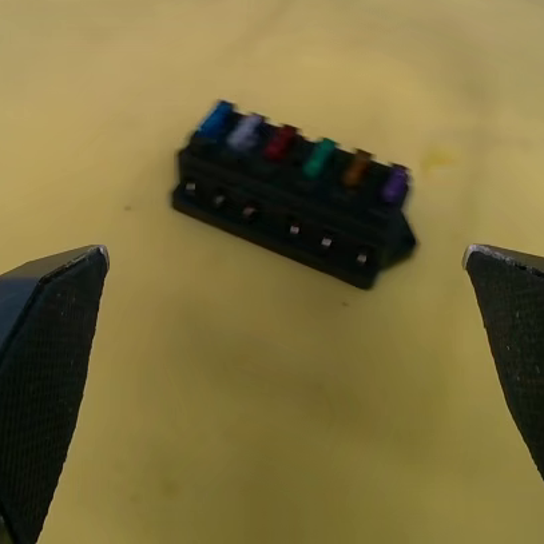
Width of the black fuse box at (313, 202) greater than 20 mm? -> yep
